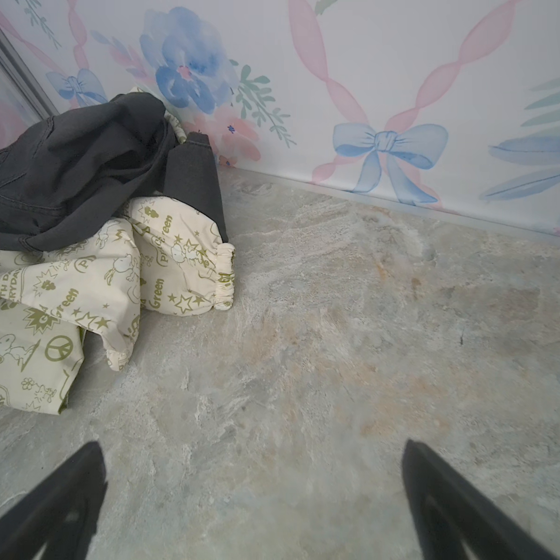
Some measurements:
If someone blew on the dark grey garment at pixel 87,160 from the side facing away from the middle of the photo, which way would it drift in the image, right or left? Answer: right
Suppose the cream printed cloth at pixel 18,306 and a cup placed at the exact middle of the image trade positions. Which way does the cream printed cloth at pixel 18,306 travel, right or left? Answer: right
